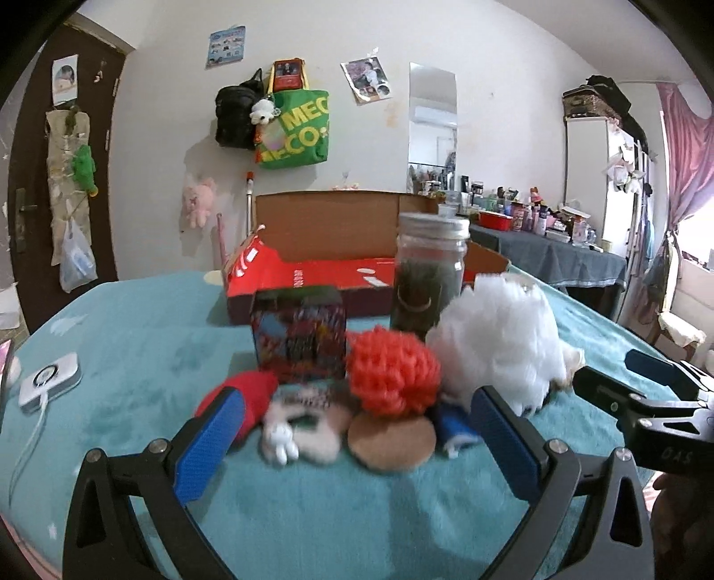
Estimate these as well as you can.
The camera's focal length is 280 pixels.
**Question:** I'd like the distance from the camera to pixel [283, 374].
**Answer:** ~20.3 cm

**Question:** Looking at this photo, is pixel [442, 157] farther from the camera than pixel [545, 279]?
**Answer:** yes

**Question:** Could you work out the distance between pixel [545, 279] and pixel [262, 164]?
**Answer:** ~131.9 cm

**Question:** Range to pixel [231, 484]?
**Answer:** ~11.9 cm

